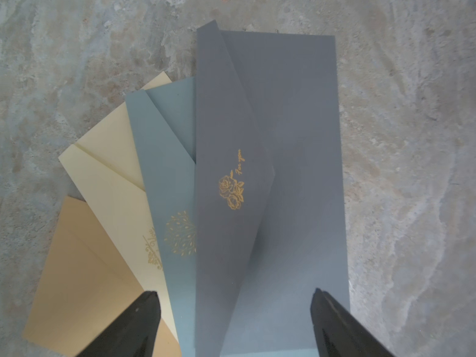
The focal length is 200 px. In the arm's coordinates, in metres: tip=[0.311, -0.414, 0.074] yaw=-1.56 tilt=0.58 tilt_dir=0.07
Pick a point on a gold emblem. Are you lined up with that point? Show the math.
Gold emblem: pixel (180, 235)
Where the gripper would land: (238, 268)
Error right in the image ≈ -0.043 m
Error up in the image ≈ 0.020 m
Image right, in the arm's axes = (cos(yaw), sin(yaw)) = (cos(-1.56), sin(-1.56)) = (0.011, -1.000)
Image up, in the arm's axes = (-sin(yaw), cos(yaw)) = (1.000, 0.011)
Move = error right × image right + error up × image up = -0.043 × (0.011, -1.000) + 0.020 × (1.000, 0.011) = (0.020, 0.043) m
Goal = tip + move = (0.311, -0.414) + (0.020, 0.043) = (0.331, -0.371) m
Length of the move = √(0.020² + 0.043²) = 0.047 m
Lined up (within 0.02 m)? 0.047 ≥ 0.02, so no
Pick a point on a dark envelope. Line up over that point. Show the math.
Dark envelope: pixel (271, 73)
Where the gripper would land: (238, 268)
Error right in the image ≈ 0.025 m
Error up in the image ≈ 0.135 m
Image right, in the arm's axes = (cos(yaw), sin(yaw)) = (cos(-1.56), sin(-1.56)) = (0.011, -1.000)
Image up, in the arm's axes = (-sin(yaw), cos(yaw)) = (1.000, 0.011)
Move = error right × image right + error up × image up = 0.025 × (0.011, -1.000) + 0.135 × (1.000, 0.011) = (0.135, -0.024) m
Goal = tip + move = (0.311, -0.414) + (0.135, -0.024) = (0.446, -0.438) m
Length of the move = √(0.135² + (-0.024)²) = 0.137 m
Lined up already (within 0.02 m)? 0.137 ≥ 0.02, so no
